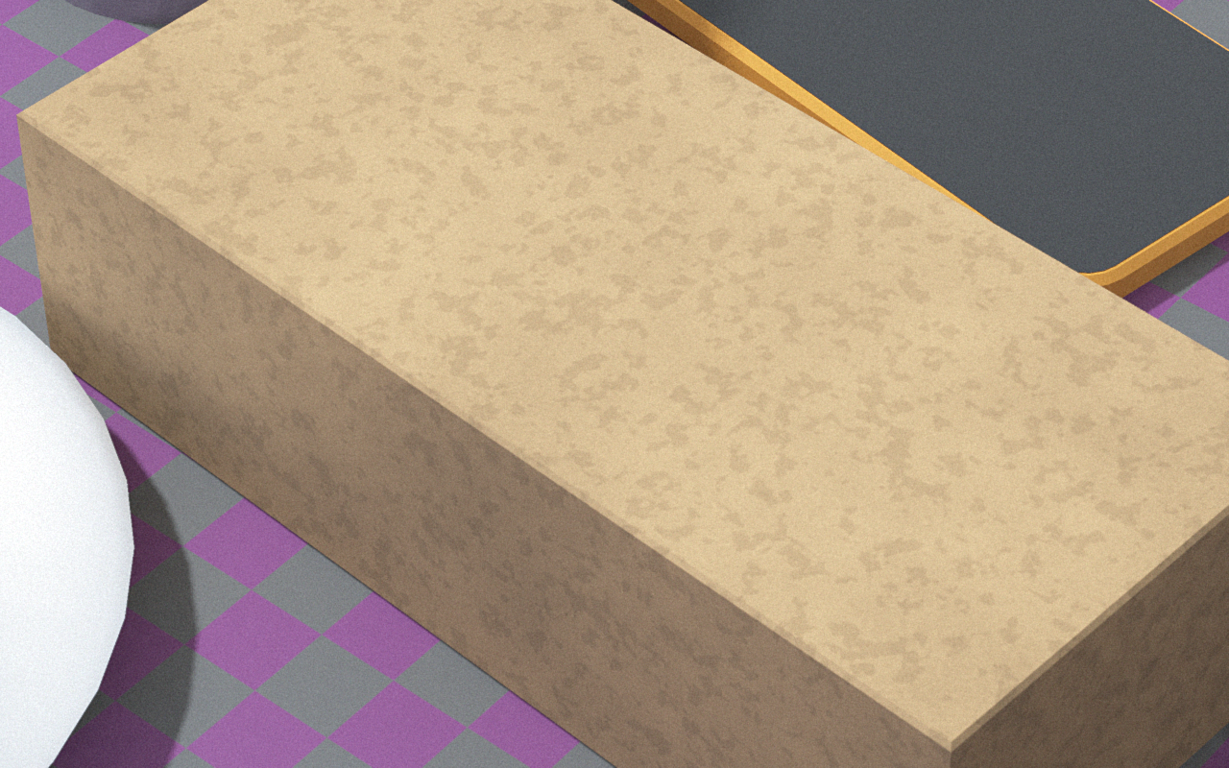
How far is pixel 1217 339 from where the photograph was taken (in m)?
0.652

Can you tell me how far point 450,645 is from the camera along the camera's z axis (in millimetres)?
598

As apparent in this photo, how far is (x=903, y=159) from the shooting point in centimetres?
67.5

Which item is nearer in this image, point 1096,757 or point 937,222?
point 1096,757

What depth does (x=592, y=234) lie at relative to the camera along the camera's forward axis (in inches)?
23.12

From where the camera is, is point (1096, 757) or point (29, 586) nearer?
point (1096, 757)

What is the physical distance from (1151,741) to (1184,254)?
0.128m

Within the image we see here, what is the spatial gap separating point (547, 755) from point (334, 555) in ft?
0.179

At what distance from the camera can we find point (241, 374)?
0.601 meters

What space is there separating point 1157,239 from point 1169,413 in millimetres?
107

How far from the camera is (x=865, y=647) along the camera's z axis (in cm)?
52.3

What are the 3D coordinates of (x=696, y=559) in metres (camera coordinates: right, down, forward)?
(0.012, 0.025, 0.535)

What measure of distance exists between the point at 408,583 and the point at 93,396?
0.258 feet

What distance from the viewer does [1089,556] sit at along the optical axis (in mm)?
536

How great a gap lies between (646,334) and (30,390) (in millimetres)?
116

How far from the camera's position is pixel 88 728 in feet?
1.924

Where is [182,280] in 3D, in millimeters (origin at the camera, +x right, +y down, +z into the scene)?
(-70, -17, 599)

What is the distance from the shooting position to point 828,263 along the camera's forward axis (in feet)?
1.910

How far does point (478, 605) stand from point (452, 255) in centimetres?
5.5

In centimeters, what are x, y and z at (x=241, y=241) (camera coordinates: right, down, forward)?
(-5.9, -2.3, 58.6)
